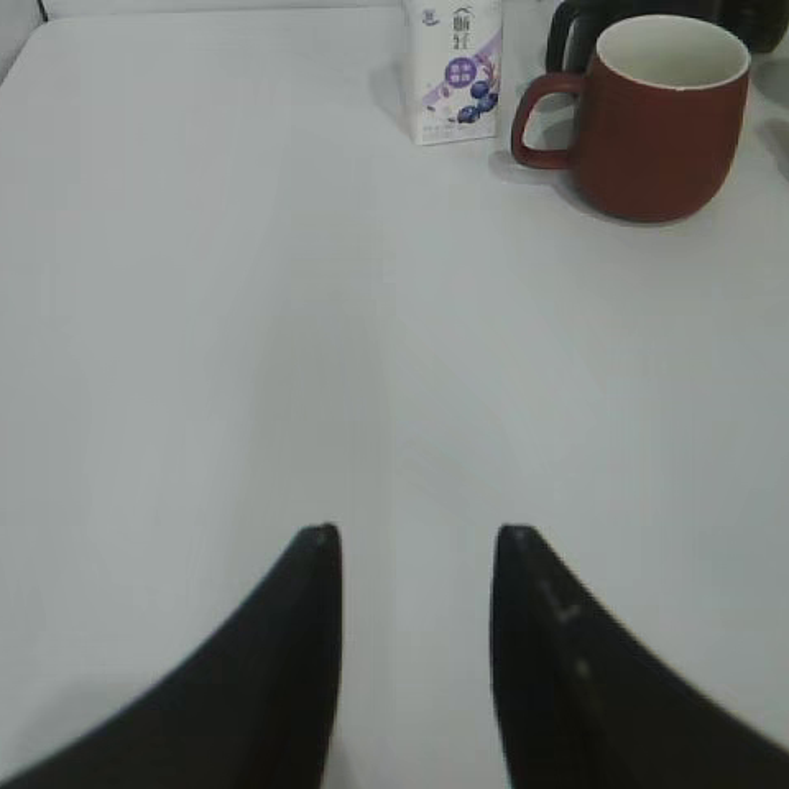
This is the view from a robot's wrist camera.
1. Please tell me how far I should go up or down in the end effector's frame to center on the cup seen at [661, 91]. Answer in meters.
Move 0.059 m up.
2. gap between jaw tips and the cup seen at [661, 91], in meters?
About 0.340 m straight-line.
